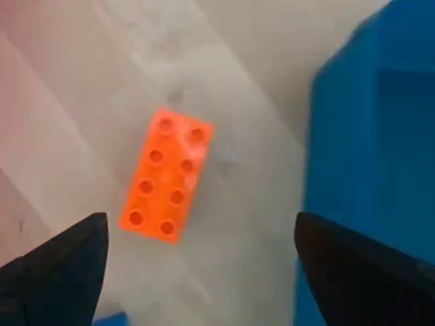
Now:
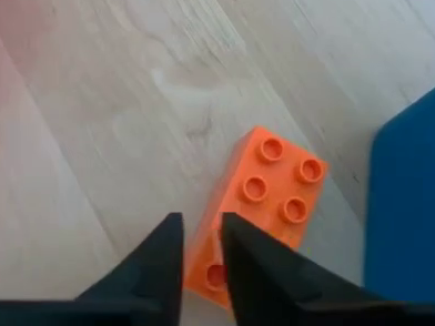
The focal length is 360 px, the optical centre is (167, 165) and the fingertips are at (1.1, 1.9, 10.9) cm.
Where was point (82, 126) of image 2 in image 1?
[90, 107]
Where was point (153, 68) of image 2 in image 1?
[133, 51]
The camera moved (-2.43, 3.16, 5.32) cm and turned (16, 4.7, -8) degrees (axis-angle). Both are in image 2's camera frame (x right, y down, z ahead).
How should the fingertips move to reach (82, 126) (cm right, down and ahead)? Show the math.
In image 1: (90, 107)
Lens distortion: small
Corrected for the turn = (90, 107) rotated by (-16, -4.7, 8) degrees = (61, 195)
Parallax in y = 195 - 126 = 69 px
Pixels from centre = 195 - 165 = 30 px
Depth = (focal length * move down - pixels from centre * move ahead) / parallax = (360 * 3.16 - 30 * 5.32) / 69 = (1137.6 - 159.6) / 69 = 978 / 69 = 14.2 cm
Right of the camera = (x - centre x) * depth / focal length = (82 - 167) * 14.2 / 360 = -3.4 cm
Down from the camera = (y - centre y) * depth / focal length = (126 - 165) * 14.2 / 360 = -1.5 cm
From the fingertips = (right, down, depth) - fingertips = (-3.4, -1.5, 14.2) - (1.1, 1.9, 10.9) = (-4.5, -3.4, 3.3) cm
Between the fingers? no
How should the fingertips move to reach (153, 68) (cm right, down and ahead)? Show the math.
In image 1: (133, 51)
Lens distortion: small
Corrected for the turn = (133, 51) rotated by (-16, -4.7, 8) degrees = (114, 149)
Parallax in y = 149 - 68 = 81 px
Pixels from centre = 149 - 165 = -16 px
Depth = (focal length * move down - pixels from centre * move ahead) / parallax = (360 * 3.16 - (-16) * 5.32) / 81 = (1137.6 - (-85.12)) / 81 = 1222.72 / 81 = 15.1 cm
Right of the camera = (x - centre x) * depth / focal length = (153 - 167) * 15.1 / 360 = -0.6 cm
Down from the camera = (y - centre y) * depth / focal length = (68 - 165) * 15.1 / 360 = -4.1 cm
From the fingertips = (right, down, depth) - fingertips = (-0.6, -4.1, 15.1) - (1.1, 1.9, 10.9) = (-1.7, -6.0, 4.2) cm
Between the fingers? no
